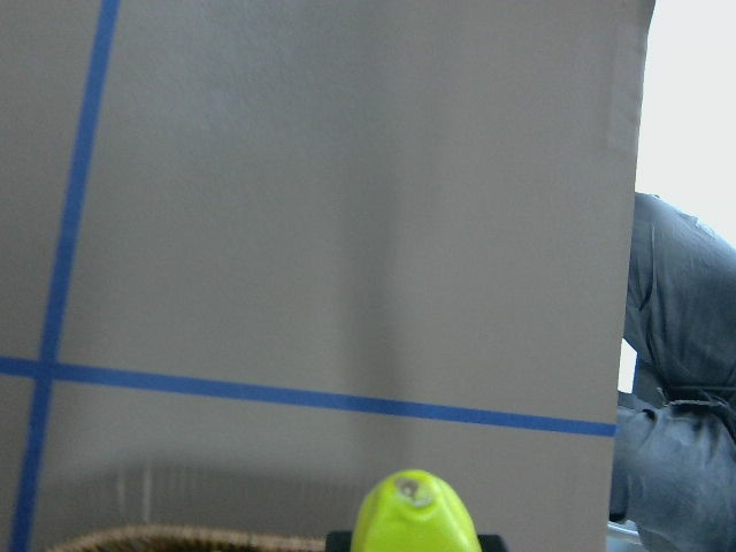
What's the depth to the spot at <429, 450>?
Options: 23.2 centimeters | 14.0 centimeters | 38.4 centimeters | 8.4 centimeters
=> 38.4 centimeters
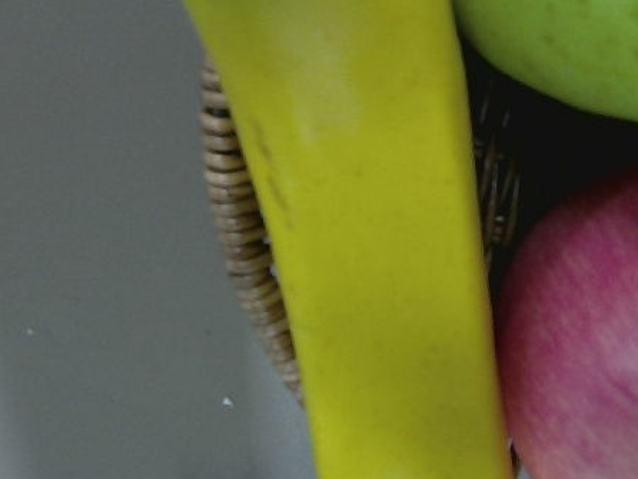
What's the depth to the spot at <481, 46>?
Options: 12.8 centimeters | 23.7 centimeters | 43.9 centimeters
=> 12.8 centimeters
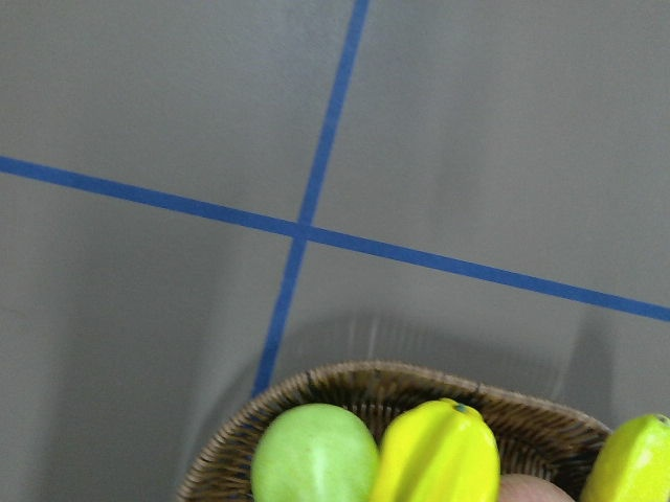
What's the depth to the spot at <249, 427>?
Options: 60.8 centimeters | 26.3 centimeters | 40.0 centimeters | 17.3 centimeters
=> 26.3 centimeters
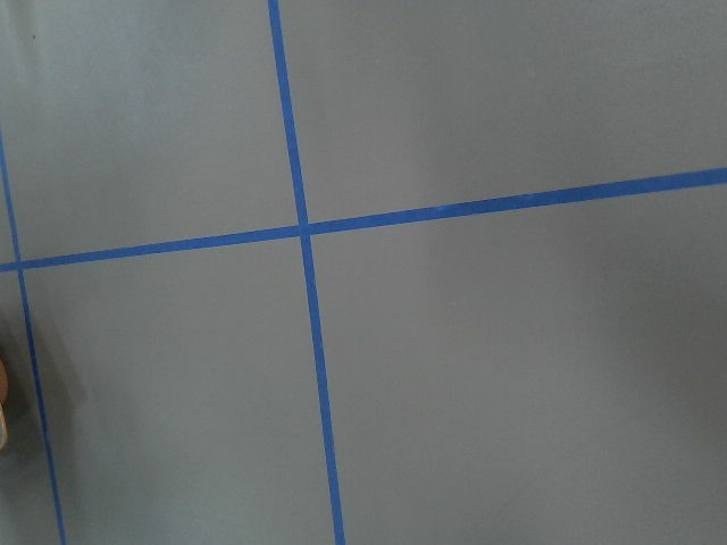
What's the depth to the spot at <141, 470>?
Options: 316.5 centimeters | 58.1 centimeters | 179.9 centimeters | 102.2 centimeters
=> 58.1 centimeters
